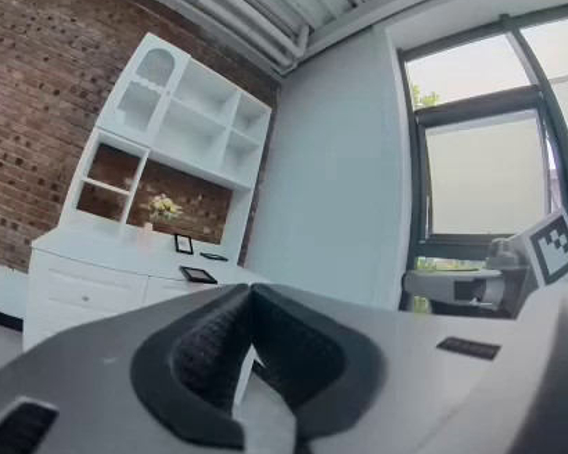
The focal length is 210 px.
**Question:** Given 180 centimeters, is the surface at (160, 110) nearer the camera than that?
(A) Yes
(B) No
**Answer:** A

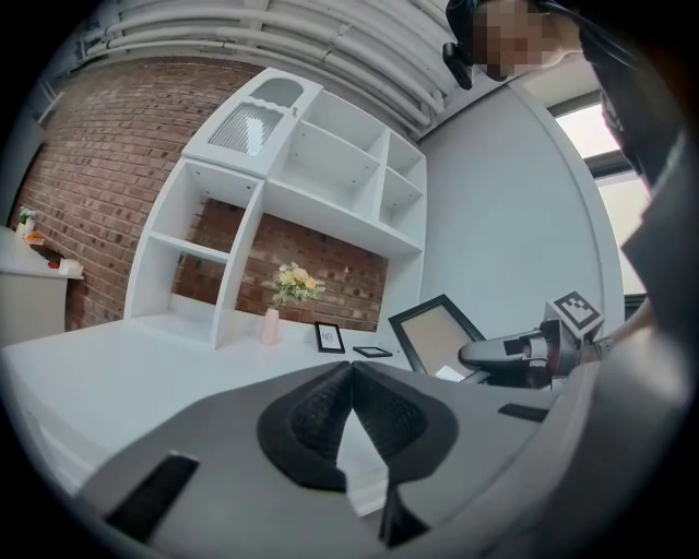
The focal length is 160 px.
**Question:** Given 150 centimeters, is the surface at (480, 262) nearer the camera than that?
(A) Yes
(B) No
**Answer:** A

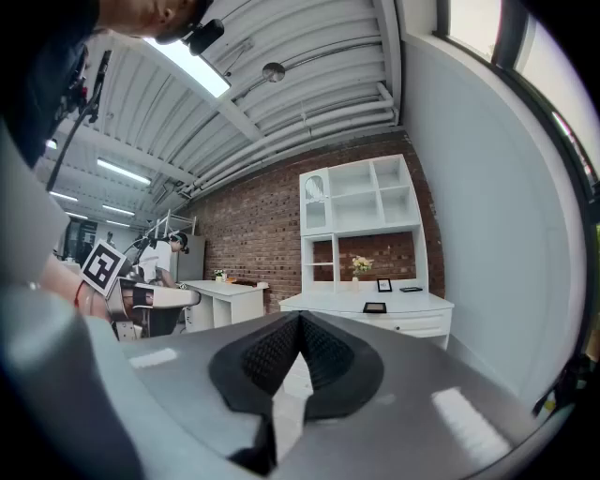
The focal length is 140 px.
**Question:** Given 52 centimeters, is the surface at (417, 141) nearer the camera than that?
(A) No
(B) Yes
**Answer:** A

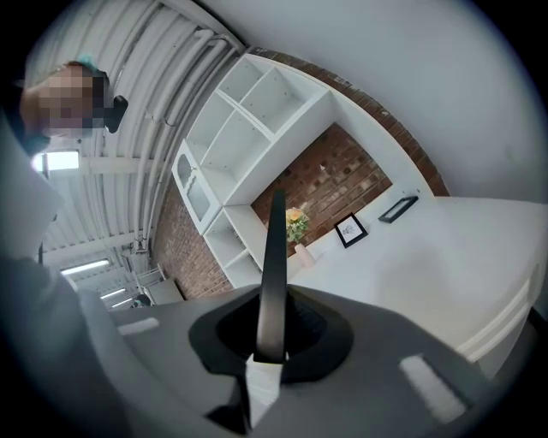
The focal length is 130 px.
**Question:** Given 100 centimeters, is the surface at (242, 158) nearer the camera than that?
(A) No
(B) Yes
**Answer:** B

